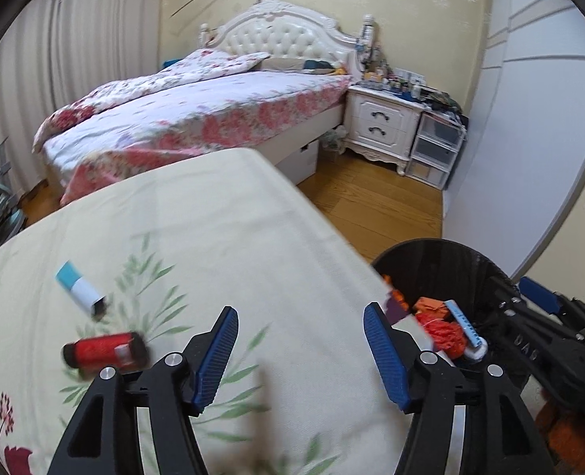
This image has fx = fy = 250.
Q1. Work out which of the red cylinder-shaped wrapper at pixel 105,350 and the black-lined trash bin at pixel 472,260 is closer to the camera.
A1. Weighing the red cylinder-shaped wrapper at pixel 105,350 against the black-lined trash bin at pixel 472,260 for camera distance, the nearer is the red cylinder-shaped wrapper.

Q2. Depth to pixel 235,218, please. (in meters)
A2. Measured from the camera, pixel 235,218 is 0.226m away.

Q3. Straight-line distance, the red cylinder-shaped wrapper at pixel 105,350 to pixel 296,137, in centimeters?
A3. The straight-line distance between the red cylinder-shaped wrapper at pixel 105,350 and pixel 296,137 is 120.5cm.

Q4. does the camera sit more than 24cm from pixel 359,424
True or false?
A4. False.

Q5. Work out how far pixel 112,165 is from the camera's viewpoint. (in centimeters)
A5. From where the picture was taken, pixel 112,165 is about 38.2cm away.

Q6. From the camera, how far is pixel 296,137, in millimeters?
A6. The camera is separated from pixel 296,137 by 1158mm.

